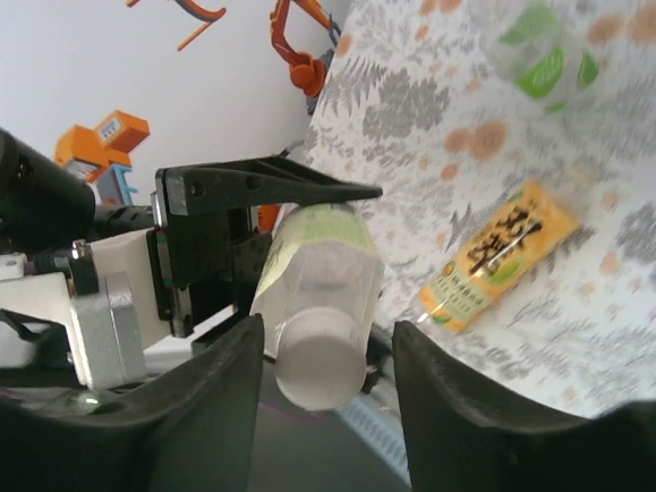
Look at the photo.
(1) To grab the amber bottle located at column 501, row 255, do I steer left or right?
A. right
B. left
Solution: A
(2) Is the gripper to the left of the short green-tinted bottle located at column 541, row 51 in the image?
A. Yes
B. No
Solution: A
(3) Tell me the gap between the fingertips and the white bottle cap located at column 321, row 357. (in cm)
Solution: 1.0cm
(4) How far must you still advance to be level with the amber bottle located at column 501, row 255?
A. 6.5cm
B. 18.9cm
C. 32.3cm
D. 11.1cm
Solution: B
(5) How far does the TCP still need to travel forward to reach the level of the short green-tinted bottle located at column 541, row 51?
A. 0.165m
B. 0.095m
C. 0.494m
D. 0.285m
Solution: D
